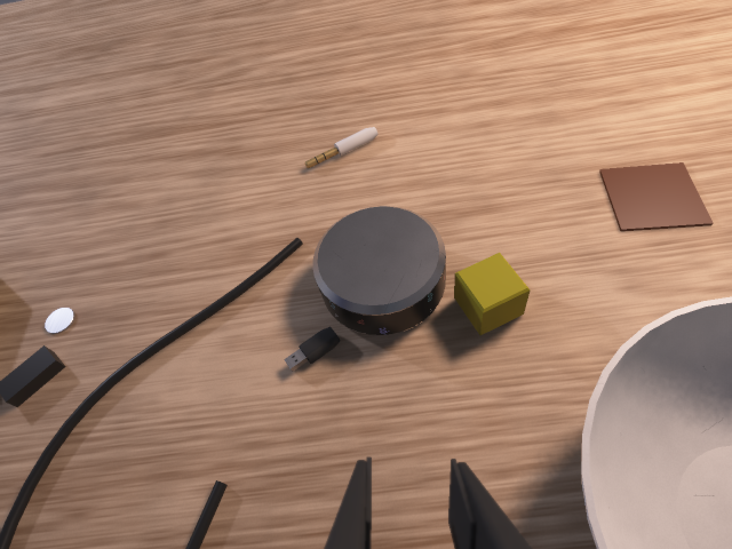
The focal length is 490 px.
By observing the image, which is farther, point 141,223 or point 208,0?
point 208,0

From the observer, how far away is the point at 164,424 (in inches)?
11.73

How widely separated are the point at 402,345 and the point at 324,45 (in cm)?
35.9

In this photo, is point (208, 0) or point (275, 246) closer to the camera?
point (275, 246)

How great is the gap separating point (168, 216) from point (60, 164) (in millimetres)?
151

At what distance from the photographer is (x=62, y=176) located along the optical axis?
0.448 m

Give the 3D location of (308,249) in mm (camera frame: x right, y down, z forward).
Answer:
(-43, -18, 360)

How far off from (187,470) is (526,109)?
374 millimetres

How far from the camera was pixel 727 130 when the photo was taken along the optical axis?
0.369 meters

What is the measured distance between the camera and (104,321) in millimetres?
348

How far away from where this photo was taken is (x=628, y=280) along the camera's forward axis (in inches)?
12.20

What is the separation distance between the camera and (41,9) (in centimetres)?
65.6

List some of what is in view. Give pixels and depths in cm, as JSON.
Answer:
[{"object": "tile", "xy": [654, 197], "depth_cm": 34.1}, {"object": "can", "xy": [381, 270], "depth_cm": 29.8}, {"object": "cube", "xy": [491, 293], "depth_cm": 28.2}, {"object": "plug", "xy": [313, 348], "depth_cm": 30.2}, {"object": "block", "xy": [30, 376], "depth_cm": 31.8}, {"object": "coin", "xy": [60, 320], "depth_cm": 35.2}]

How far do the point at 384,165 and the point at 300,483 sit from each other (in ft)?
0.815

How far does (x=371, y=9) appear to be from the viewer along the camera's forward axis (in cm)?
53.9

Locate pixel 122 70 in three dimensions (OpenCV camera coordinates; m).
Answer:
(-0.270, -0.226, 0.539)

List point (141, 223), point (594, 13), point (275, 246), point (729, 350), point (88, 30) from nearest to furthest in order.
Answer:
point (729, 350), point (275, 246), point (141, 223), point (594, 13), point (88, 30)

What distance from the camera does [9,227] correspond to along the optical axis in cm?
41.9
